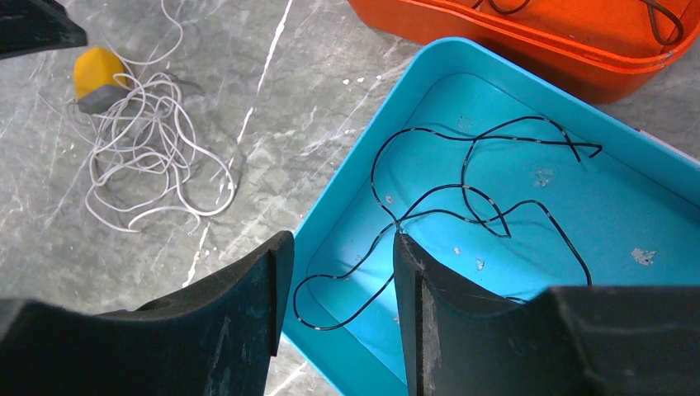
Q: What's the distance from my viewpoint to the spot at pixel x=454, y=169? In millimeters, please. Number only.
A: 222
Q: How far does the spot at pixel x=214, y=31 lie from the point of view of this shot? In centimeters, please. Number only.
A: 29.5
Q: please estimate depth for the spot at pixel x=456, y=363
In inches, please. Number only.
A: 2.2
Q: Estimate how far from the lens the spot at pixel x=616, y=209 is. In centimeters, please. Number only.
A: 19.1
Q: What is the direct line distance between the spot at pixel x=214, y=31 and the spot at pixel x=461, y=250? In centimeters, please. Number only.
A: 26.1
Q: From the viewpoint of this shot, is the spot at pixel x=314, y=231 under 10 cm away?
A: No.
